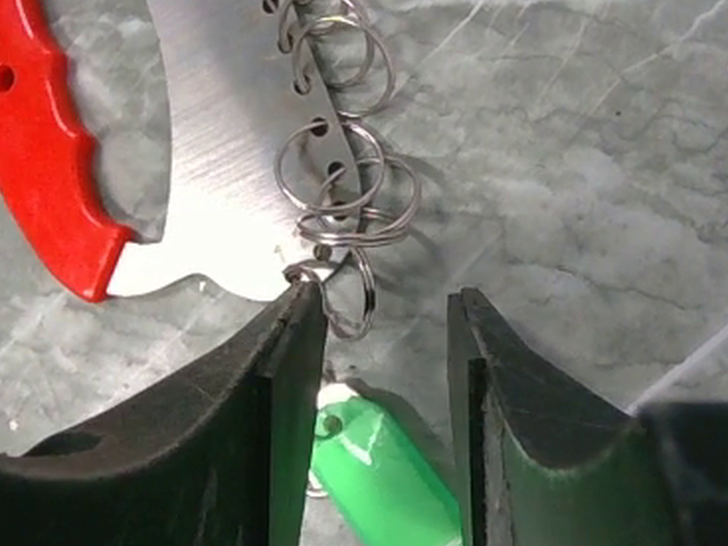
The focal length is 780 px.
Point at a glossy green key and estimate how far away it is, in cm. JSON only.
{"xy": [384, 487], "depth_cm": 15.6}
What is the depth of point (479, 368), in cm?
10.0
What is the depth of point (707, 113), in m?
0.147
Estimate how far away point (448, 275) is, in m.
0.160
